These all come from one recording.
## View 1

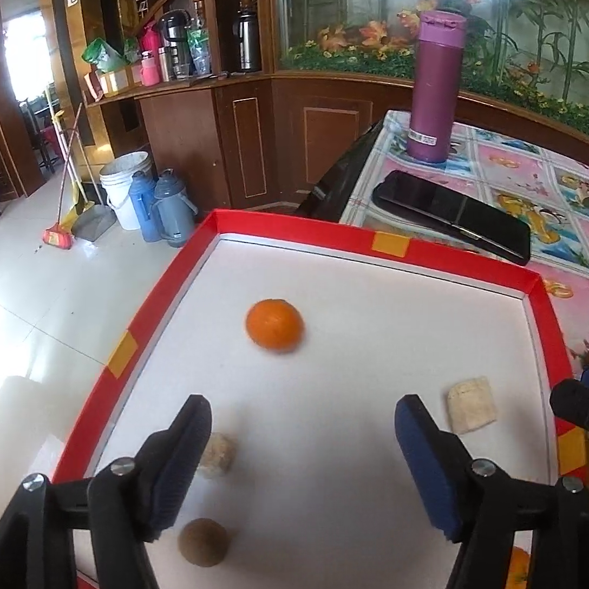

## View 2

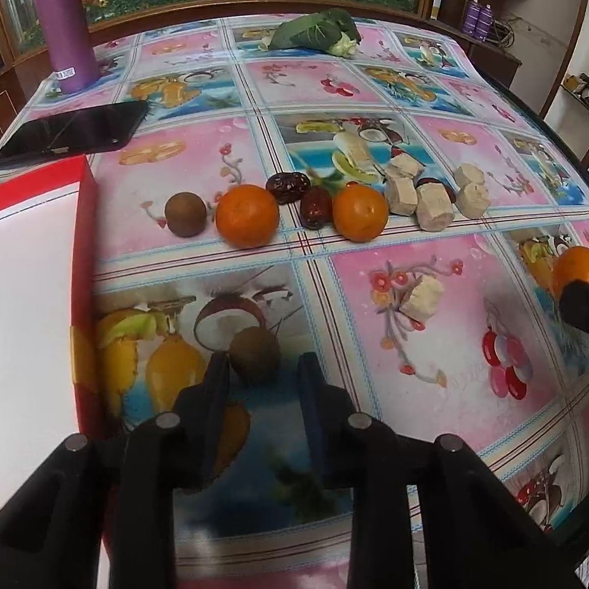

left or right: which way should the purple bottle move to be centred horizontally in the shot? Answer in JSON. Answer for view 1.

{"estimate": "left"}

